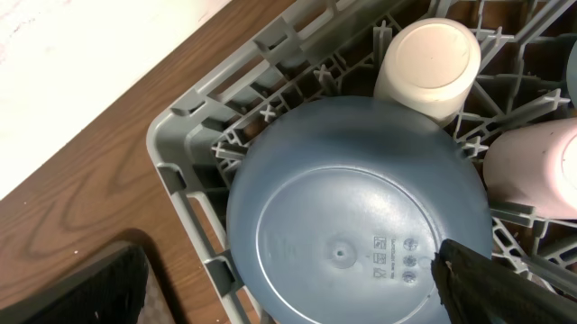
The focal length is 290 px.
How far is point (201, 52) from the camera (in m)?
0.373
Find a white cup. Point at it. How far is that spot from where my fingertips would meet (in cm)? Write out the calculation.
Where the fingertips would meet: at (285, 268), depth ≈ 9.5 cm
White cup: at (428, 63), depth ≈ 18.3 cm
Forward = object depth - fingertip depth = 18.3 - 9.5 = 8.8 cm
Right of the fingertips ≈ 9.0 cm
Down from the fingertips ≈ -9.6 cm
Straight-line distance = √(forward² + right² + down²) = √(8.8² + 9.0² + (-9.6)²) = 15.8 cm
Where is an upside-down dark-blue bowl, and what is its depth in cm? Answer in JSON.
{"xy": [361, 226], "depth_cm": 17.7}
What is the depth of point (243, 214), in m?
0.206
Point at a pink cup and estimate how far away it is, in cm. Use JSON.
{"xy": [541, 171], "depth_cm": 17.0}
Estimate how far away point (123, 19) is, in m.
0.312
